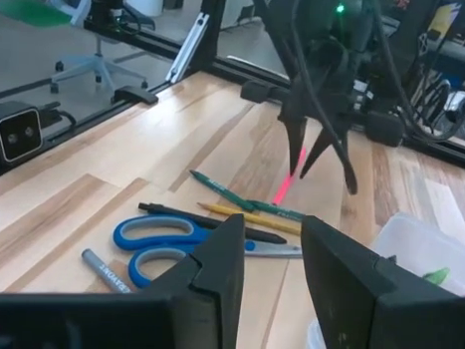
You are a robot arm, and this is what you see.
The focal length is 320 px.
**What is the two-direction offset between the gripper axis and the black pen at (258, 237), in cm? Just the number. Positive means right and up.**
0.4, -11.3

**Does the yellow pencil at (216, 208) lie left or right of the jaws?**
left

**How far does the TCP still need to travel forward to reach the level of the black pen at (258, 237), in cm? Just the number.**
17.2

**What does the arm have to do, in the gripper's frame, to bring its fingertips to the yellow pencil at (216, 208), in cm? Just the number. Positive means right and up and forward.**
-3.8, -9.7, 20.2

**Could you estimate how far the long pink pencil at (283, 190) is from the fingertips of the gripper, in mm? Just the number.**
289

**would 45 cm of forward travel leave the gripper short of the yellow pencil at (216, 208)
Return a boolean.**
false

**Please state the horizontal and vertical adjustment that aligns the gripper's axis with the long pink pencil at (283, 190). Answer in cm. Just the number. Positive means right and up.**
3.8, -10.6

